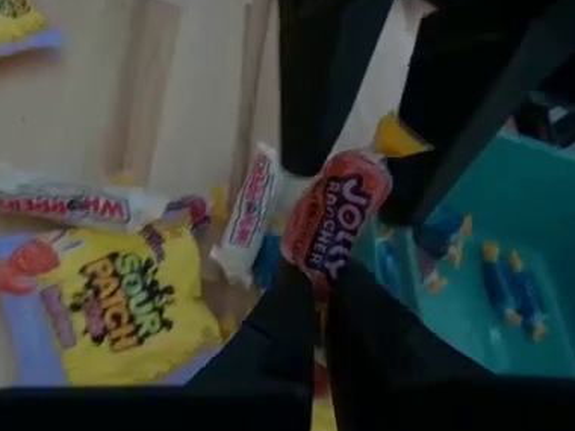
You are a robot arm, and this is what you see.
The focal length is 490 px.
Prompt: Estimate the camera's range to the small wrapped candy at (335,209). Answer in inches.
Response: I'd estimate 3.8 in.

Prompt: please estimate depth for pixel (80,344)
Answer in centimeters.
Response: Its depth is about 18.6 cm.

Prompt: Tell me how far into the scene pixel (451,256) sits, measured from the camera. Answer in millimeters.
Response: It's 305 mm away.

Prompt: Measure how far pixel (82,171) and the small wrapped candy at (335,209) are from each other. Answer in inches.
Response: They're about 6.6 in apart.

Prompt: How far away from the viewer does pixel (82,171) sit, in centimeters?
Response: 22.6 cm, roughly.

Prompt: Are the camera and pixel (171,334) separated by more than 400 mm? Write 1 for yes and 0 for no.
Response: 0

